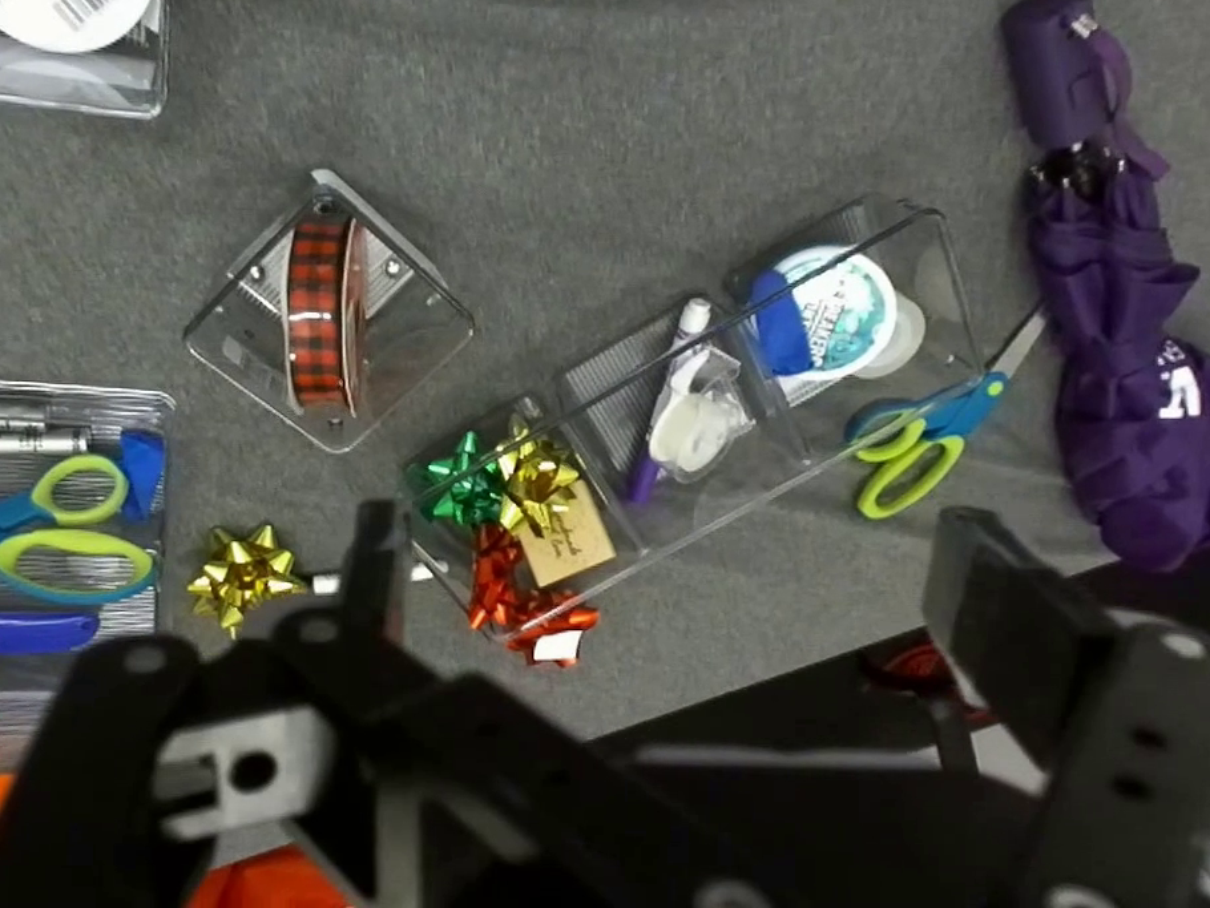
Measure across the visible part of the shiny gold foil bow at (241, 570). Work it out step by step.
True size: about 6.4 cm
Opposite edges: (195, 602), (278, 547)
Size in the image = sqrt((278 - 195)^2 + (602 - 547)^2) = 100 px
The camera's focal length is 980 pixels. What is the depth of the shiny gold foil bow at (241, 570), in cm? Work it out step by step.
Distance from the camera = focal length * true size / size in the image = 980 * 6.4 / 100 = 62.7 cm
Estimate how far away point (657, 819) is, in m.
0.08
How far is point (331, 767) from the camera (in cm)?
11.4
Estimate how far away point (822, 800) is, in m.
0.09
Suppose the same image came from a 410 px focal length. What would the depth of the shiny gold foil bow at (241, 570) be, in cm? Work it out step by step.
Distance from the camera = focal length * true size / size in the image = 410 * 6.4 / 100 = 26.2 cm
